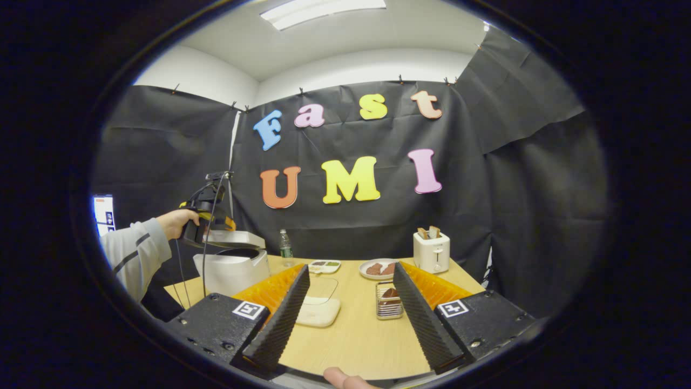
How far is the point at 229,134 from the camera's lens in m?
1.12

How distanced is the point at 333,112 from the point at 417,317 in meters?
1.32

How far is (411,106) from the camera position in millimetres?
1026

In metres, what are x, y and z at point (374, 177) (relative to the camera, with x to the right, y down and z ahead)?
(0.161, -0.140, 1.039)

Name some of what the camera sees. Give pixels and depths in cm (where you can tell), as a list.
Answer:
- grey sleeve (129, 259)
- wire chopstick holder (388, 309)
- white rice cooker (233, 270): 38.9 cm

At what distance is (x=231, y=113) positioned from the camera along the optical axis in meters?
1.11

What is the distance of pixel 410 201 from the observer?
98.0 cm

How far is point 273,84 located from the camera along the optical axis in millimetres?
1617

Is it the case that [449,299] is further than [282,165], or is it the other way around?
[282,165]

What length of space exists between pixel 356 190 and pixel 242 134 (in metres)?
1.11

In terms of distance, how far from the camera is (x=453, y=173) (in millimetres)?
923

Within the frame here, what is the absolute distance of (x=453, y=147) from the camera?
930 millimetres

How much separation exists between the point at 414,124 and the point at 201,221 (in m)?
1.27

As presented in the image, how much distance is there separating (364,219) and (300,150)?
0.67m

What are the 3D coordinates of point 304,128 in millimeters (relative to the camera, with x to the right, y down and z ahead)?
(-314, -568, 1132)

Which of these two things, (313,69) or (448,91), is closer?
(448,91)

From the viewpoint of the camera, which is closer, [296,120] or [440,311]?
[440,311]

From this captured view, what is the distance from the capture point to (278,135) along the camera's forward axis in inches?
44.80
